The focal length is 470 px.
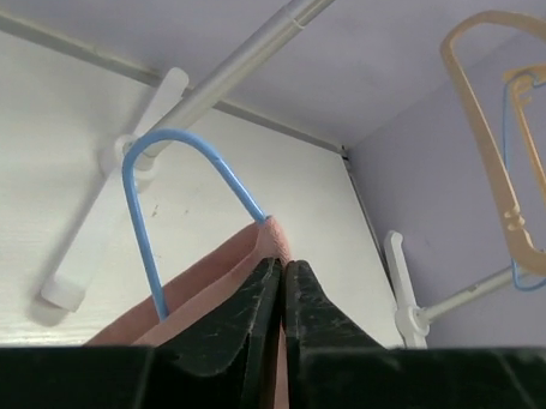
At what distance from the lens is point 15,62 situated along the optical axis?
49.0 cm

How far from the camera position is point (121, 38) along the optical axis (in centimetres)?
59.5

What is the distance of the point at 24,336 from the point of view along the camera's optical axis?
367mm

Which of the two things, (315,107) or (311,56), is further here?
(315,107)

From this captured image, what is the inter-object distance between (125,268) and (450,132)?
25.25 inches

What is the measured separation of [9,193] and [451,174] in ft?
2.285

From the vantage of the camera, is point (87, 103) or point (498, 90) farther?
point (498, 90)

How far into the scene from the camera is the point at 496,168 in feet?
1.300

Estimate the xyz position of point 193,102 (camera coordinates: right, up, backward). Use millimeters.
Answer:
(-74, 96, -451)

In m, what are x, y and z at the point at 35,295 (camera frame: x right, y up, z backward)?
(-0.192, -0.074, -0.389)

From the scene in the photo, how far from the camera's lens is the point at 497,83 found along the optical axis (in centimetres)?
80.3

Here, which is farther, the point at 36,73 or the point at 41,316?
the point at 36,73

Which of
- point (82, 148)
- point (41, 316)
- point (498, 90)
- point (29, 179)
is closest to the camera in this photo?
point (41, 316)

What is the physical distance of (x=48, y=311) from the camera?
38.9cm

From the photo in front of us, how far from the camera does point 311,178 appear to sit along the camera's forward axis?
2.634 ft

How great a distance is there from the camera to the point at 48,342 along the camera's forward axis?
0.376 metres

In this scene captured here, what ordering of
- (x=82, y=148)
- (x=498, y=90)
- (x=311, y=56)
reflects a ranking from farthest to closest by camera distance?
(x=498, y=90) > (x=311, y=56) > (x=82, y=148)

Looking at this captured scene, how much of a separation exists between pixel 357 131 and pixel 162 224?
540mm

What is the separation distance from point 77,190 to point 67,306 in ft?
0.432

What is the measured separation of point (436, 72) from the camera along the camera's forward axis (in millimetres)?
836

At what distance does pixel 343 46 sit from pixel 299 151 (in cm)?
19.2

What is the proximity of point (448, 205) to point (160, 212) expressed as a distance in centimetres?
53.8

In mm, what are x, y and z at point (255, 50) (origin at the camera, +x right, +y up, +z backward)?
(-15, 130, -403)
